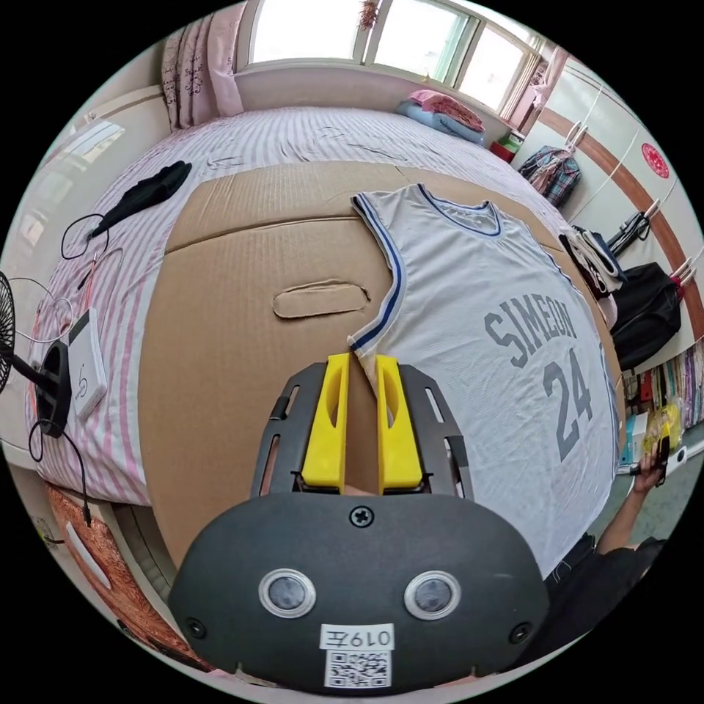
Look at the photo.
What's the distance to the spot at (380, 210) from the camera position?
The depth is 328 mm.
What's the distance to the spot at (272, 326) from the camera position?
The depth is 240 mm.
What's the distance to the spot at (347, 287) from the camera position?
The depth is 274 mm.
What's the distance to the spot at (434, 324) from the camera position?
The depth is 269 mm.
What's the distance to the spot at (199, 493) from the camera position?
The depth is 162 mm.
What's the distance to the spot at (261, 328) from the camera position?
The depth is 237 mm.
